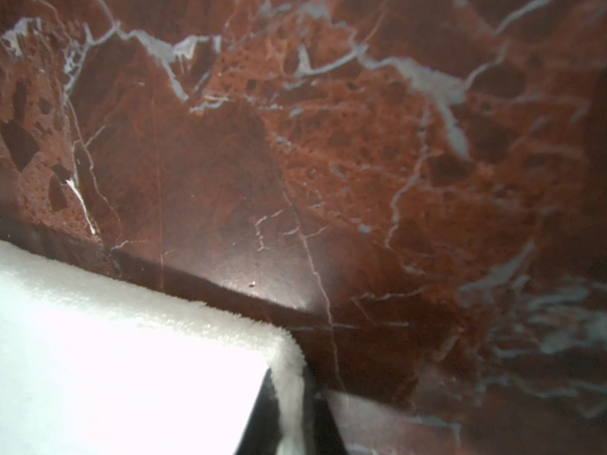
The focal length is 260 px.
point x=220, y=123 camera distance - 88 millimetres
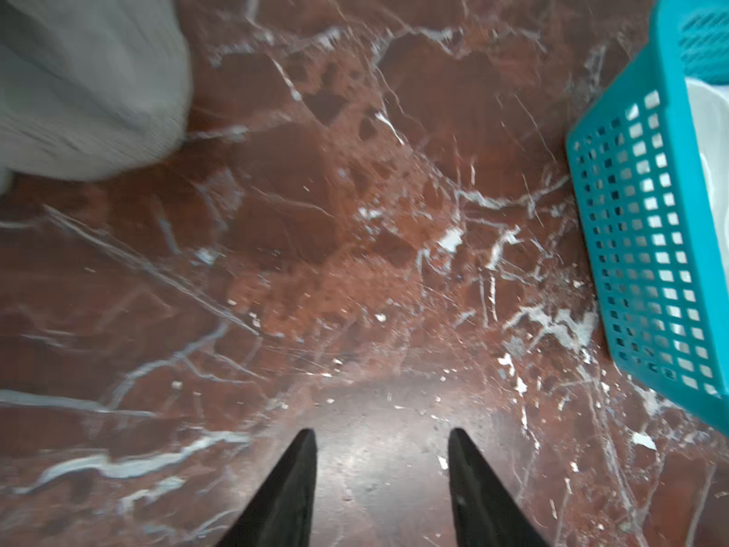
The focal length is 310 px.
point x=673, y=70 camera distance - 152 millimetres
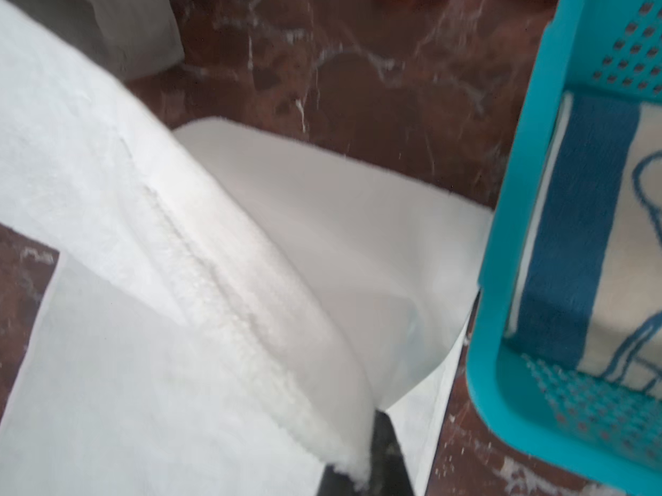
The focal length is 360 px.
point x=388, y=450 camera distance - 79 millimetres
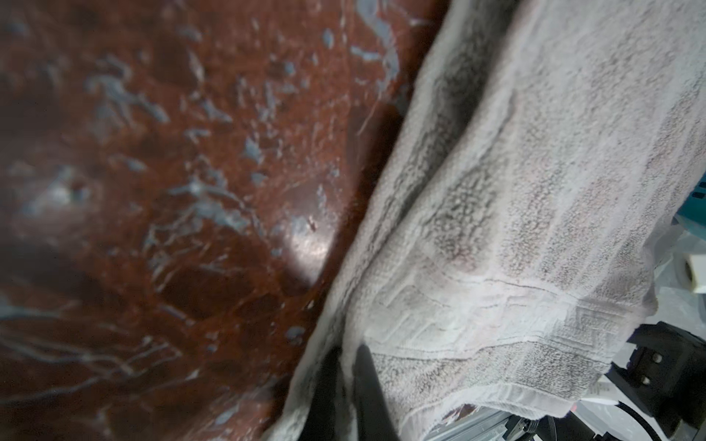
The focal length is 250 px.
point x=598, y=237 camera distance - 140 millimetres
